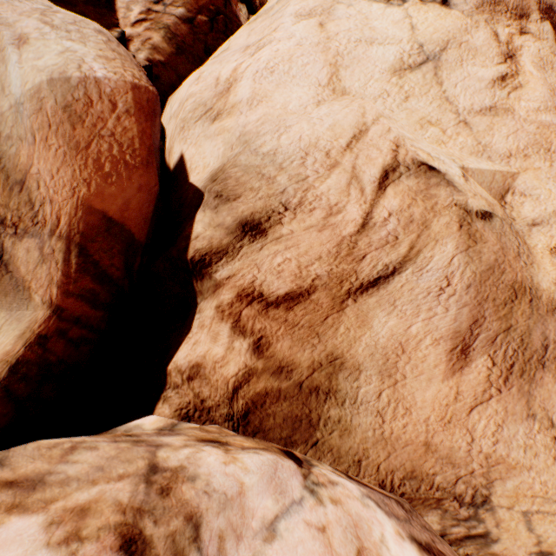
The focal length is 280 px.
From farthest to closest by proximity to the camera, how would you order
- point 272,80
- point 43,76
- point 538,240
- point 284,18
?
point 284,18
point 272,80
point 538,240
point 43,76

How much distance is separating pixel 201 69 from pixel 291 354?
540 centimetres

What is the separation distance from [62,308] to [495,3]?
9.05 m

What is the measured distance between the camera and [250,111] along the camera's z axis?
4383mm

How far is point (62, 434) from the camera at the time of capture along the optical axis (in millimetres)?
3373

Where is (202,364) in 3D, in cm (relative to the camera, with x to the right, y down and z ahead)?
(-96, 111, 356)

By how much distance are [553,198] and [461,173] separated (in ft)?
5.71

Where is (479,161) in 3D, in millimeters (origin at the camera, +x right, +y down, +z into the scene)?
(3096, -1791, 4262)

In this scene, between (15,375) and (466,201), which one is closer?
(15,375)

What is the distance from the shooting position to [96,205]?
3072 mm

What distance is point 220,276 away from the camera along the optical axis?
3.49 meters

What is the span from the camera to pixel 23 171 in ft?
10.0

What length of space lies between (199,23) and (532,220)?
8.23m

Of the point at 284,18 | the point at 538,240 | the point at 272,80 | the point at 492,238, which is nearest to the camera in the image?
the point at 492,238

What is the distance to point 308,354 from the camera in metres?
3.35

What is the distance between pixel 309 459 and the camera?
3.23 meters

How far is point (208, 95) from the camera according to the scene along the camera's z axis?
4.85m

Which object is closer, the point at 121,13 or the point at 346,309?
the point at 346,309

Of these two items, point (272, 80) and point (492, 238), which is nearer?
point (492, 238)

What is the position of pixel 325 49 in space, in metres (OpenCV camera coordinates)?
(0.83, -4.00, 4.88)

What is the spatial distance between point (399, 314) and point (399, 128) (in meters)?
2.66

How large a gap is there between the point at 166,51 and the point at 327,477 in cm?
881

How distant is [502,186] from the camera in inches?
167
